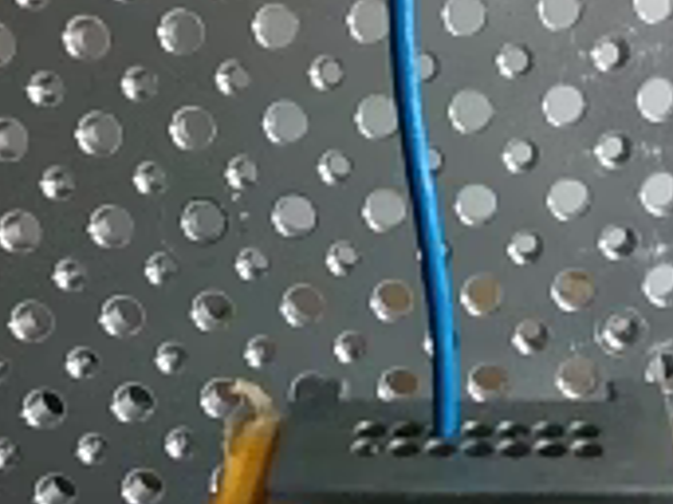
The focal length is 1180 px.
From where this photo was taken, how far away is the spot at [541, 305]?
About 25.7 centimetres.

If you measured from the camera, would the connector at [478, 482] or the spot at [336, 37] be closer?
The closer one is the connector at [478, 482].

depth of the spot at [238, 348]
Close to 26.6 centimetres.

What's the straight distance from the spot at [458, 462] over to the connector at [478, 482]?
Just about 0.4 centimetres.

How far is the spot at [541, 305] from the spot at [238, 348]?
Estimated: 6.8 centimetres.

